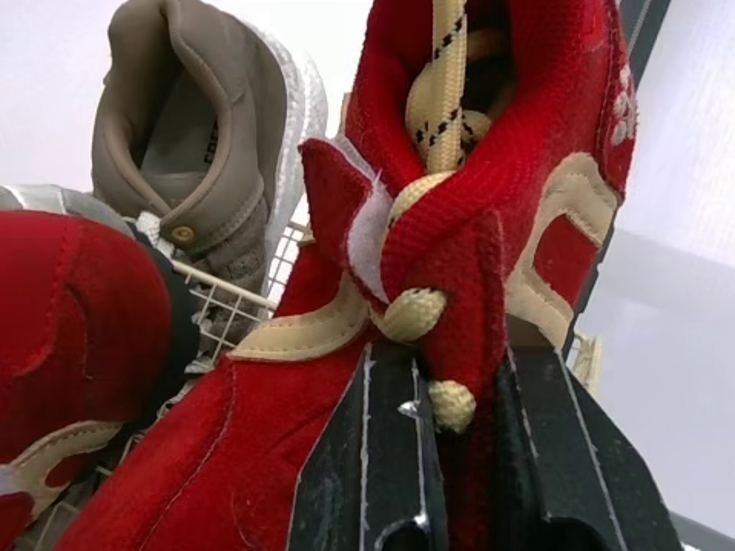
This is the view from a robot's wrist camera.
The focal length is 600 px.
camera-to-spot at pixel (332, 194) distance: 10 cm
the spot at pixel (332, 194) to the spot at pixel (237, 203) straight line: 18 cm
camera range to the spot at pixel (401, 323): 7 cm
